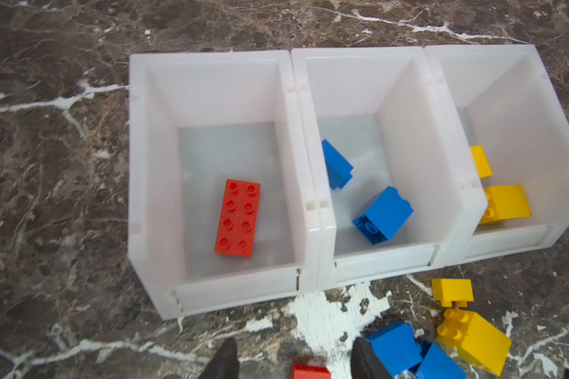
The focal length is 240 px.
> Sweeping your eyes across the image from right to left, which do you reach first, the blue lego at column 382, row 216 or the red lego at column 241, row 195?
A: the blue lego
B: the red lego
A
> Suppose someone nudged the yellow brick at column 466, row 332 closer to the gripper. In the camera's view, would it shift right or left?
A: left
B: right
A
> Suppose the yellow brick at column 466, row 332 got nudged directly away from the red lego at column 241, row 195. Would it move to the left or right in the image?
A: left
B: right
B
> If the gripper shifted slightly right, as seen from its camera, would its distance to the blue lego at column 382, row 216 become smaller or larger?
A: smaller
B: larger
A
